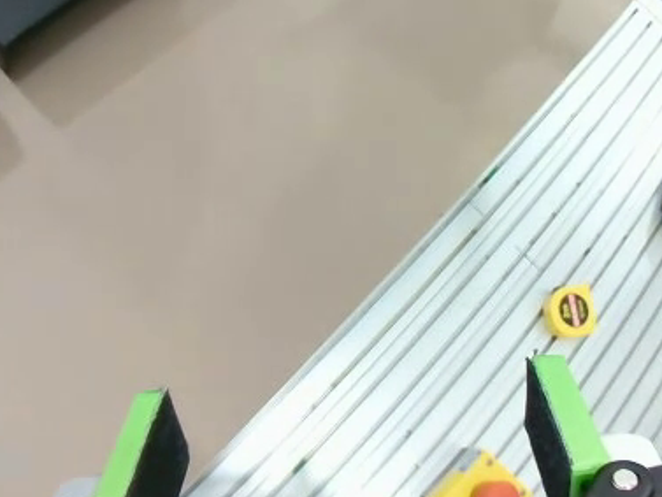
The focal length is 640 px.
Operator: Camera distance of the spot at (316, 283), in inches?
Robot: 20.6
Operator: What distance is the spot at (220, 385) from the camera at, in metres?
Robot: 0.488
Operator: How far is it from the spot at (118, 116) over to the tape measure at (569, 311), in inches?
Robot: 20.5
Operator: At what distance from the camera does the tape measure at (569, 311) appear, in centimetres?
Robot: 69.0
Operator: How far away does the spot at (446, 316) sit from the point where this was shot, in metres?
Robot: 0.683
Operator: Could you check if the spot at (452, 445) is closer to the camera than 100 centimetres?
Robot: yes
